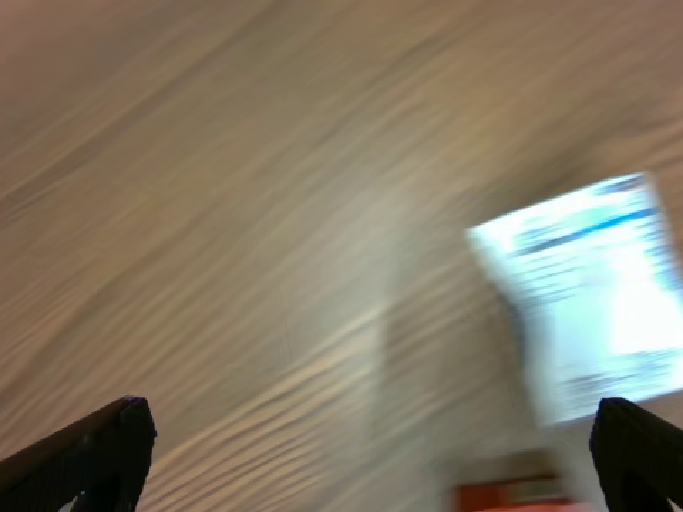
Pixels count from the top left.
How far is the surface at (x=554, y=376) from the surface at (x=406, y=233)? 0.114 m.
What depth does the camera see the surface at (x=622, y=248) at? 0.220 m.
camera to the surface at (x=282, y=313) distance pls 0.296 m.
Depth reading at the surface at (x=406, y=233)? 0.282 m.
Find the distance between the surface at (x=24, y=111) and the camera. 0.344 m.
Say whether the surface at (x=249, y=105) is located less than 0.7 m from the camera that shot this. Yes.
